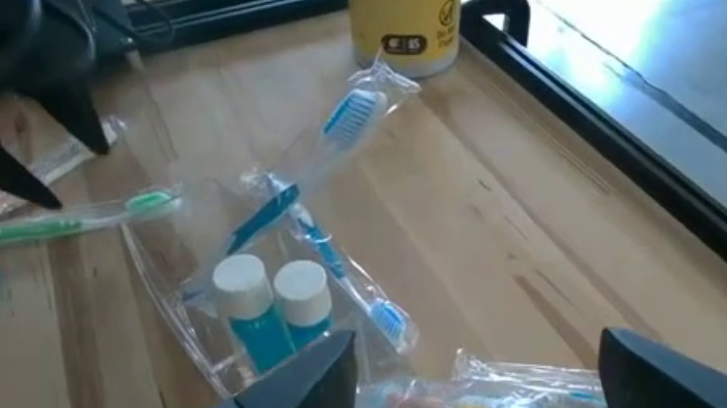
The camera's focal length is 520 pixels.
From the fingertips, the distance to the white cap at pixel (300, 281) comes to 13.6 centimeters.
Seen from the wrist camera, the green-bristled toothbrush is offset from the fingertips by 25.7 centimeters to the left.
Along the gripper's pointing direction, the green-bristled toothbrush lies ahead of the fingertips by 26.4 centimeters.
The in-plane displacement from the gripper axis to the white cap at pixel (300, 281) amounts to 7.1 centimeters to the left and 3.3 centimeters down.
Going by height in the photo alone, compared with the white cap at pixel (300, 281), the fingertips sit lower.
